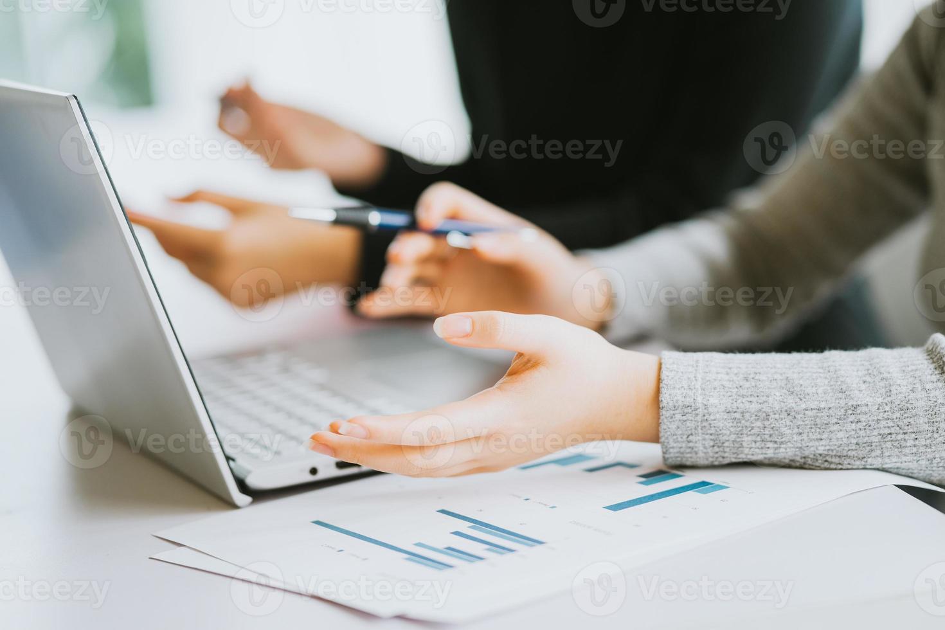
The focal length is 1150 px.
What's the range from the camera to the blue pen @ (395, 222), in cm? Answer in JSON. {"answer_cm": 58.8}
What's the range from the camera to the paper sheet @ (497, 527), in cm? Answer in JSON. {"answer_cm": 41.7}
What's the range from the camera to the spot at pixel (713, 60), in cm? Answer in JSON. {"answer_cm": 80.2}
What's the range from the camera to the spot at pixel (769, 276), in cm? Answer in JSON. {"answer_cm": 73.0}
What's the range from the camera to the spot at pixel (641, 48), in cm? Answer in JSON. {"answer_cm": 84.6}
